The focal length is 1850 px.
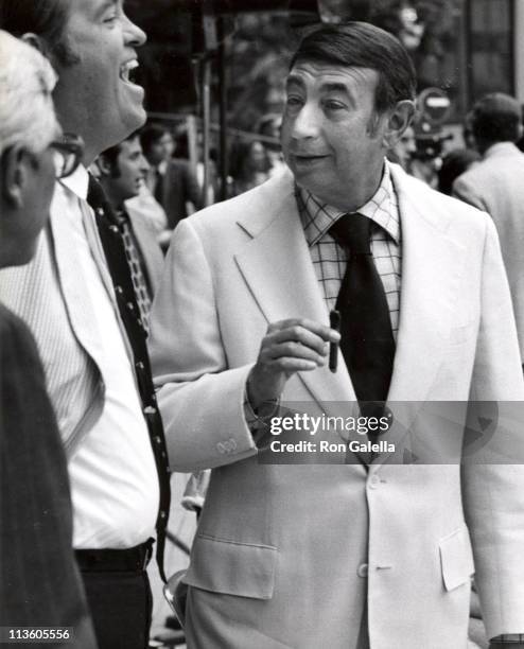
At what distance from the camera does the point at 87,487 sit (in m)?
2.52

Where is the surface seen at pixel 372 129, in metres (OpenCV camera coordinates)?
(0.22, -0.39, 3.68)

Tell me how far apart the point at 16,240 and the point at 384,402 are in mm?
1544

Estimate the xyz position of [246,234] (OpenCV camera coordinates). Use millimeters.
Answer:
(-30, -177, 3652)

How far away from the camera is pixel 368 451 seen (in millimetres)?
3513

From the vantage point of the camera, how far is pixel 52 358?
2.47 metres

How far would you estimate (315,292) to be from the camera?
3.54 metres

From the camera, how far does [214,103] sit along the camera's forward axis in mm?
14064

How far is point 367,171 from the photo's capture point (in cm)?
366

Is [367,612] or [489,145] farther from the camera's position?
[489,145]

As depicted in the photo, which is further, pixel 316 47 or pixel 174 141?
pixel 174 141

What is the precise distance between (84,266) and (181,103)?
583 cm

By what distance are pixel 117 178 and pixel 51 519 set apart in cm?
577

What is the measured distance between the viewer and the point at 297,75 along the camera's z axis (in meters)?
3.67

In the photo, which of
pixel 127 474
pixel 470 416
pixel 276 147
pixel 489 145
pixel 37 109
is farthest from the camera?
pixel 276 147

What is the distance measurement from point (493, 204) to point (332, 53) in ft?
14.2

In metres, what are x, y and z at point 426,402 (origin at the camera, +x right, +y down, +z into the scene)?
(0.31, 0.15, 3.52)

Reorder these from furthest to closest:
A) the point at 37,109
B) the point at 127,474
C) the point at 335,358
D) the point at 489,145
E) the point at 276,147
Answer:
the point at 276,147
the point at 489,145
the point at 335,358
the point at 127,474
the point at 37,109

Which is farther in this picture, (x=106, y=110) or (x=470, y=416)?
(x=470, y=416)

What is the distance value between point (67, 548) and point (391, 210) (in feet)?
6.21

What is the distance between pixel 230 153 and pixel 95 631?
1163 centimetres

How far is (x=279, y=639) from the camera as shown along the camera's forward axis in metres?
3.50

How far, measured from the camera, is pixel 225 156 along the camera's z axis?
8.49 meters
